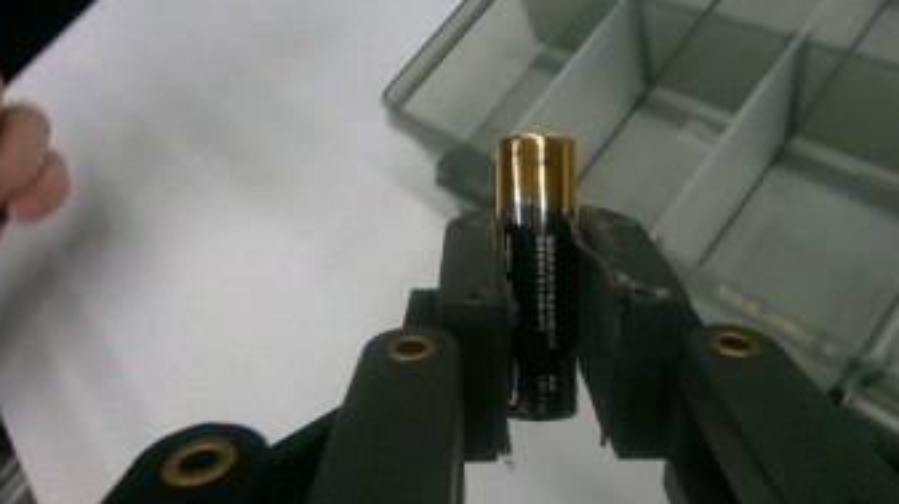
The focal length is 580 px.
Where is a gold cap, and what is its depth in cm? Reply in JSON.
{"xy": [532, 156], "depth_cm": 9.5}
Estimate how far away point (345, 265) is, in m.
0.21
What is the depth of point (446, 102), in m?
0.19
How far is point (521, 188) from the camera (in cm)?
9.5
